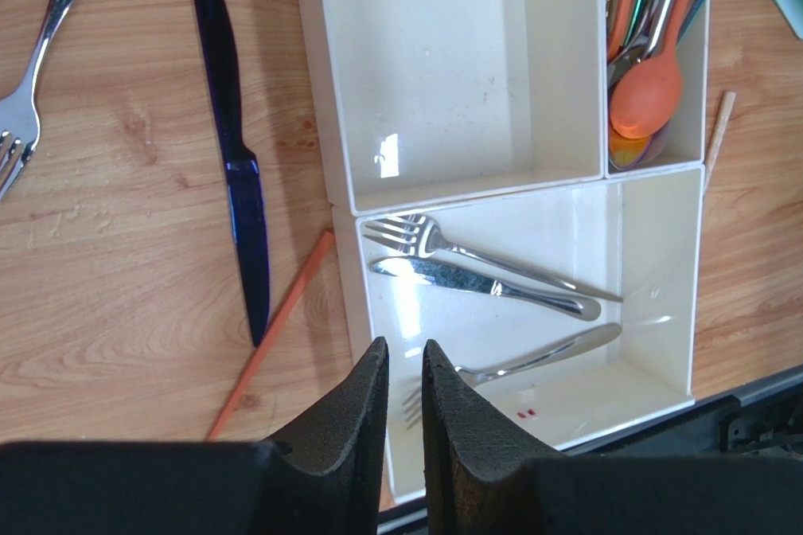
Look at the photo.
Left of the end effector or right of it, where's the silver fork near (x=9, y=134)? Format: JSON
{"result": "left"}
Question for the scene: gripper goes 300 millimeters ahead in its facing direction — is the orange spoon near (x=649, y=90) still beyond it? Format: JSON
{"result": false}
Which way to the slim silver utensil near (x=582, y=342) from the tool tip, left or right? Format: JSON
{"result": "right"}
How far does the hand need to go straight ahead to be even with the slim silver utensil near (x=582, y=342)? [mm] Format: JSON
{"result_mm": 146}
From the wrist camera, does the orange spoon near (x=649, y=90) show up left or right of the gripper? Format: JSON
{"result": "right"}
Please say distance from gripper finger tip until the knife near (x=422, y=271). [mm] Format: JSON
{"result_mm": 197}
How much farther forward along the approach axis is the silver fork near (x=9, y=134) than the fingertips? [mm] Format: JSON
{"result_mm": 141}
